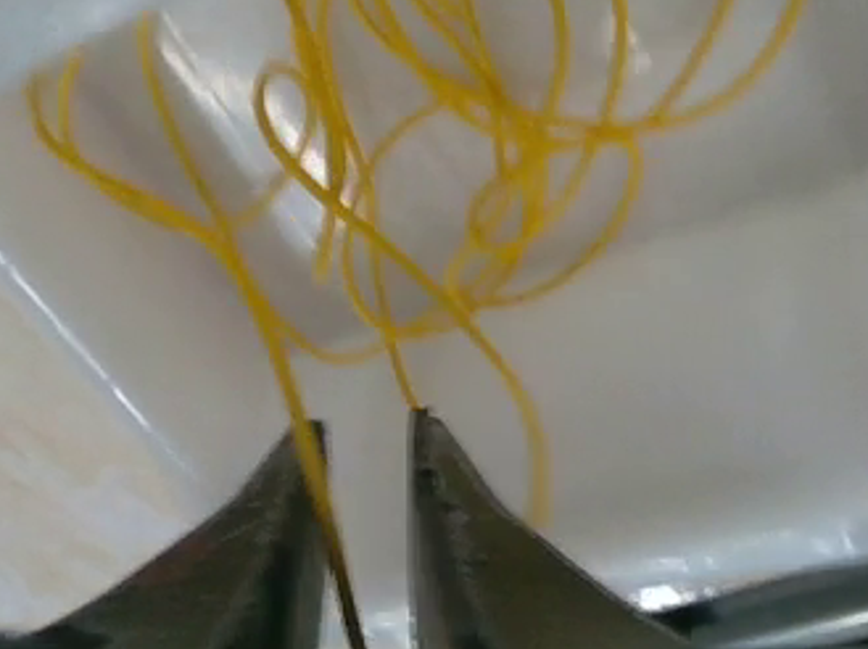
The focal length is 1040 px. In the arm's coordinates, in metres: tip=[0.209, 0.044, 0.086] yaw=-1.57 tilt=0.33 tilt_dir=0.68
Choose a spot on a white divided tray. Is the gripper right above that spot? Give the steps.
White divided tray: at (850, 344)
Spot straight below the gripper: (449, 193)
Error right in the image ≈ 0.071 m
Error up in the image ≈ 0.002 m
Image right, in the arm's axes = (cos(yaw), sin(yaw)) = (cos(-1.57), sin(-1.57)) = (0.001, -1.000)
Image up, in the arm's axes = (-sin(yaw), cos(yaw)) = (1.000, 0.001)
Move = error right × image right + error up × image up = 0.071 × (0.001, -1.000) + 0.002 × (1.000, 0.001) = (0.002, -0.071) m
Target = tip + move = (0.209, 0.044) + (0.002, -0.071) = (0.211, -0.027) m
Length of the move = √(0.002² + (-0.071)²) = 0.071 m
Lined up (within 0.02 m)? 0.071 ≥ 0.02, so no
